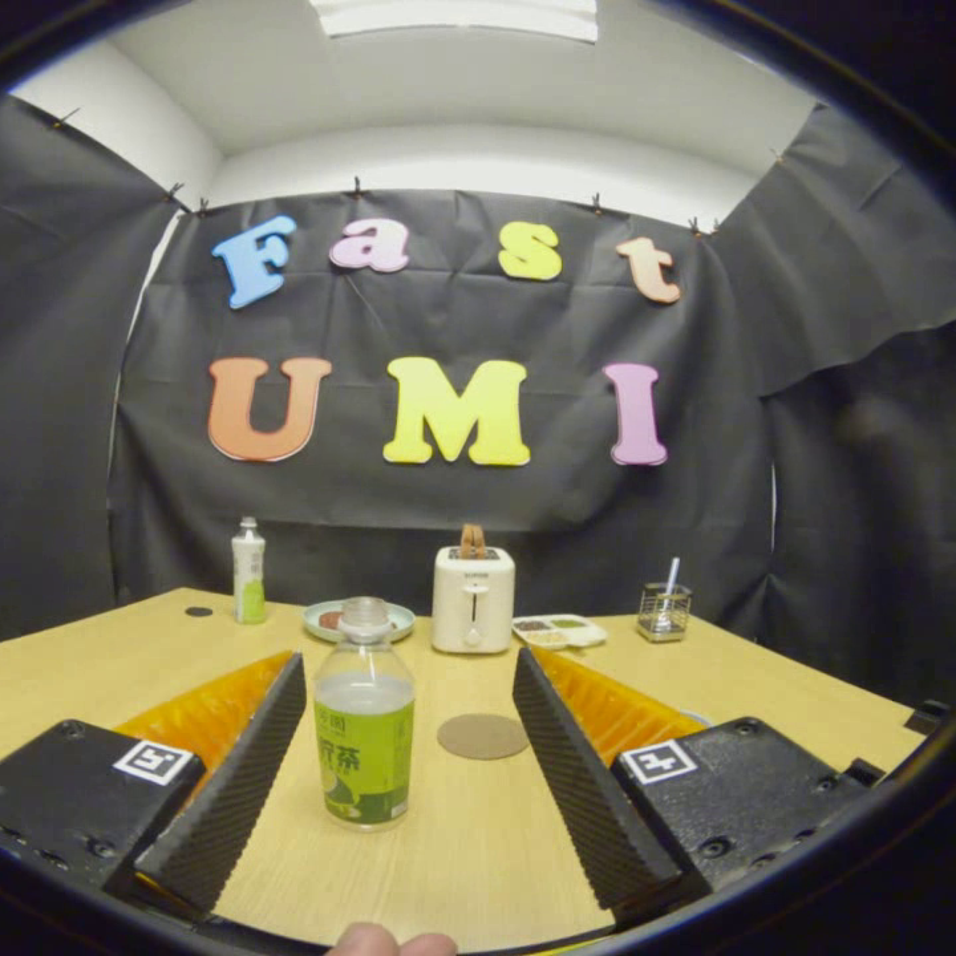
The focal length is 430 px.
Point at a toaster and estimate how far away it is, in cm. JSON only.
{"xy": [472, 579], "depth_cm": 62.1}
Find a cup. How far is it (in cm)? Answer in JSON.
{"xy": [665, 602], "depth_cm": 64.2}
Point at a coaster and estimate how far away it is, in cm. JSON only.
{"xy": [477, 734], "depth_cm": 36.5}
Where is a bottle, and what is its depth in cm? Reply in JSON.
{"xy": [365, 688], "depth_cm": 20.7}
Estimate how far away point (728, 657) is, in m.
0.479
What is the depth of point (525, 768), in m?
0.294
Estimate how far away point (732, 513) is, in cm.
93.9
